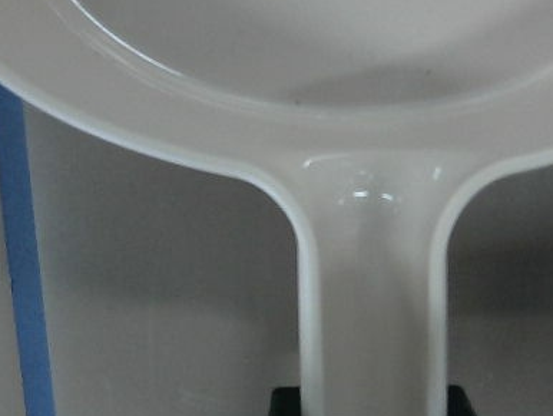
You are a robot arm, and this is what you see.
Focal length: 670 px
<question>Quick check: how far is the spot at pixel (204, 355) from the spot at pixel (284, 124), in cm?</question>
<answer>approximately 8.1 centimeters</answer>
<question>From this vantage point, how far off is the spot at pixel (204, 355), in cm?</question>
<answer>approximately 21.4 centimeters</answer>
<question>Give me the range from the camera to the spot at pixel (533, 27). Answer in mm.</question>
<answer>approximately 186 millimeters</answer>
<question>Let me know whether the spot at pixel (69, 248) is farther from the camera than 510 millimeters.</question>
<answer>nope</answer>
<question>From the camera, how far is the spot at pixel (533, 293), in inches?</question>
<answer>approximately 8.0 inches</answer>
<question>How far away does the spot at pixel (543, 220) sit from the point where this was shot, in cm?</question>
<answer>approximately 20.0 centimeters</answer>
